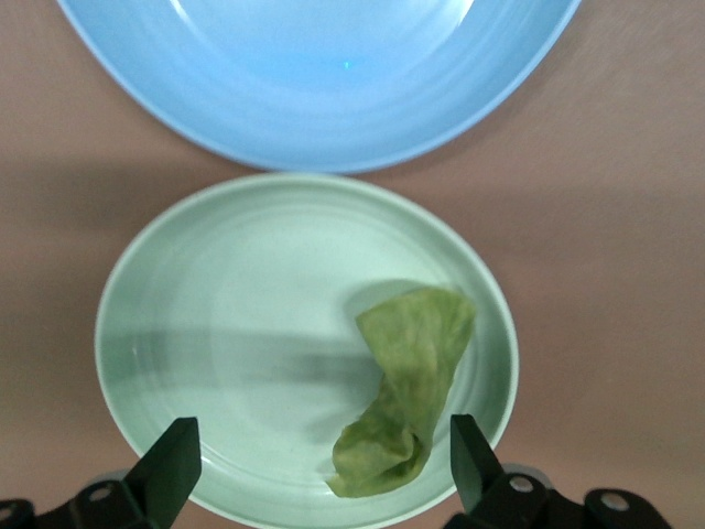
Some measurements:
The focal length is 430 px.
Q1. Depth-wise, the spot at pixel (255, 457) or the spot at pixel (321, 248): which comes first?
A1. Weighing the spot at pixel (255, 457) against the spot at pixel (321, 248) for camera distance, the nearer is the spot at pixel (321, 248).

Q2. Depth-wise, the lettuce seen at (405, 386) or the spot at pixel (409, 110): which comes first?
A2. Weighing the lettuce seen at (405, 386) against the spot at pixel (409, 110) for camera distance, the nearer is the spot at pixel (409, 110).

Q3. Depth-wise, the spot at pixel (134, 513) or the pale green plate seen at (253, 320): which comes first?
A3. Weighing the spot at pixel (134, 513) against the pale green plate seen at (253, 320) for camera distance, the nearer is the spot at pixel (134, 513).

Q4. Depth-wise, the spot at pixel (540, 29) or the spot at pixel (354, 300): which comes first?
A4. Weighing the spot at pixel (540, 29) against the spot at pixel (354, 300) for camera distance, the nearer is the spot at pixel (540, 29).

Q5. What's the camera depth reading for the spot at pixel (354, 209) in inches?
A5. From where the picture was taken, the spot at pixel (354, 209) is about 7.4in away.

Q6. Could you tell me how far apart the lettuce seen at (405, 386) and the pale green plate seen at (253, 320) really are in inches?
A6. The actual distance between the lettuce seen at (405, 386) and the pale green plate seen at (253, 320) is close to 3.2in.

